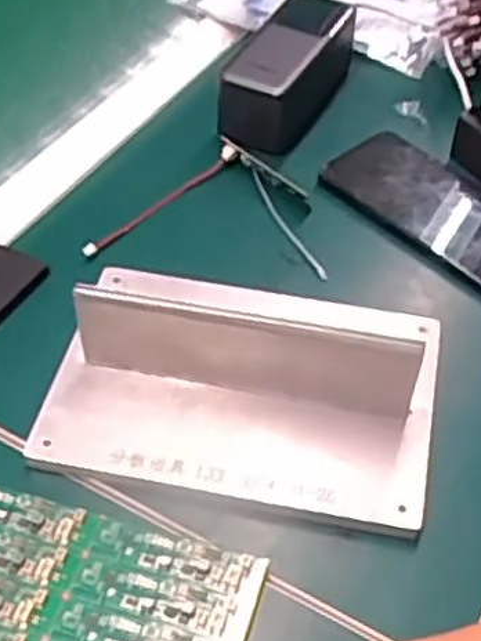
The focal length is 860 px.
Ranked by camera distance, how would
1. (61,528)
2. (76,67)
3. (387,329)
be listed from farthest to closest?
(76,67)
(387,329)
(61,528)

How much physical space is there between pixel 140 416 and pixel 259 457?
0.217 ft

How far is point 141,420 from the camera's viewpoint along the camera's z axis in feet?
1.436

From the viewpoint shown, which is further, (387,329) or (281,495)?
(387,329)

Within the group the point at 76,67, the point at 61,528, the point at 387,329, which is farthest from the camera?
the point at 76,67

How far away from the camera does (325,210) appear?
1.841 feet

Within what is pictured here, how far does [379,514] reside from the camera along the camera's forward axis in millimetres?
404

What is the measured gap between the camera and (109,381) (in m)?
0.459

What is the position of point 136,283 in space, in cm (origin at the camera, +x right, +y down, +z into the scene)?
(-6.2, -2.1, 51.1)

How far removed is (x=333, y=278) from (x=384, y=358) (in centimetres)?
12.1

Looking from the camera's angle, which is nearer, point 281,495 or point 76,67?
point 281,495

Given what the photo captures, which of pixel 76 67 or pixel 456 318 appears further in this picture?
pixel 76 67

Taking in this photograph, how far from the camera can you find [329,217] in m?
0.557

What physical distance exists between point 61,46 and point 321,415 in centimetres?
42.9

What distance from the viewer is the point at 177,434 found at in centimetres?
43.3

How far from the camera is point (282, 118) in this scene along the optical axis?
59.8 cm

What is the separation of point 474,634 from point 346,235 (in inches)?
11.74

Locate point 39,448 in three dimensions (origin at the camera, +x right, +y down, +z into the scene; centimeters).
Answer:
(-10.2, 6.5, 42.9)

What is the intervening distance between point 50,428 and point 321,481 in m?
0.141

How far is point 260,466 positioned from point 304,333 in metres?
0.070

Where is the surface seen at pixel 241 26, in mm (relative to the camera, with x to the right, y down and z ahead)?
(1, -231, 704)

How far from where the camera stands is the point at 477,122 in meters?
0.571

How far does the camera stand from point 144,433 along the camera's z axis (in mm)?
432
